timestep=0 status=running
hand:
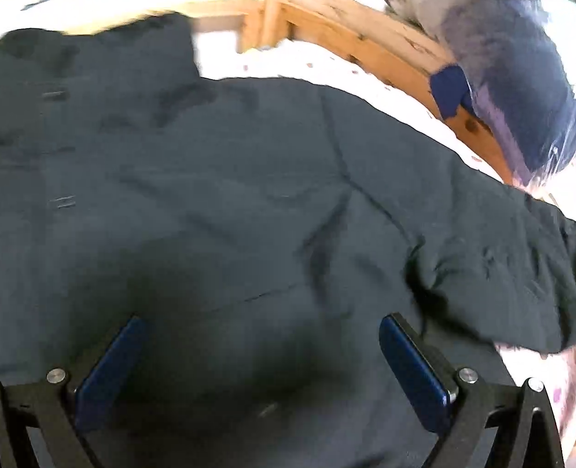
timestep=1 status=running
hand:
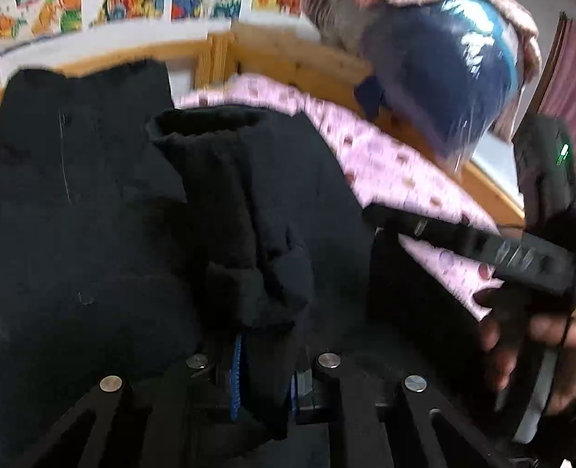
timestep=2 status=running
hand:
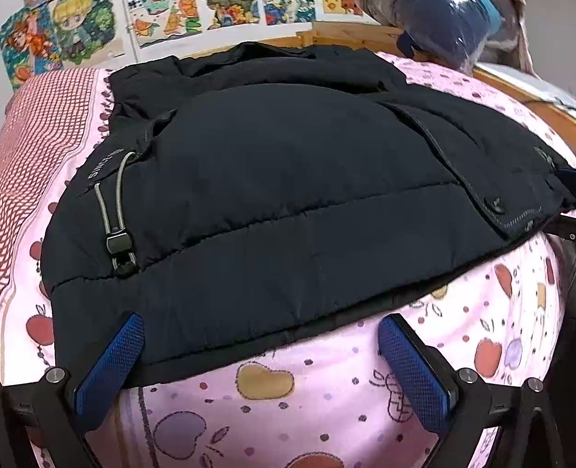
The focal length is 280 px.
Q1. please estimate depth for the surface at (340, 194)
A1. 121 millimeters

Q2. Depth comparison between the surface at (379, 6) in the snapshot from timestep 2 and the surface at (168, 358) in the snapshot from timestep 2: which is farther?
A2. the surface at (379, 6) in the snapshot from timestep 2

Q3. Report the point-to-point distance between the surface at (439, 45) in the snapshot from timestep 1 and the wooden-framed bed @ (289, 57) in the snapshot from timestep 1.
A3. 434 millimeters

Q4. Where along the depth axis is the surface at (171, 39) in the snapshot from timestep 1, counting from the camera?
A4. 689 millimeters

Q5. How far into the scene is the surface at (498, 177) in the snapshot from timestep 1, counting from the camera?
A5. 421 millimeters

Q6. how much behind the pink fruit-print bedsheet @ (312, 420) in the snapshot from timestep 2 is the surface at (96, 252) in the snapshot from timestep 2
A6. 28 millimeters

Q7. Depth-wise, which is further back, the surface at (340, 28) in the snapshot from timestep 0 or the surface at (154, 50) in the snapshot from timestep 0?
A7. the surface at (340, 28) in the snapshot from timestep 0

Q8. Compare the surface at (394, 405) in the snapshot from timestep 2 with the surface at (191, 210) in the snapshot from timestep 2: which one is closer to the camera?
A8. the surface at (394, 405) in the snapshot from timestep 2

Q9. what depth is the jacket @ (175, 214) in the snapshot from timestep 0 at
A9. 178 millimeters

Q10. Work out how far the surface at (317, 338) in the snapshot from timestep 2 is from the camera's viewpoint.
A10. 100 millimeters

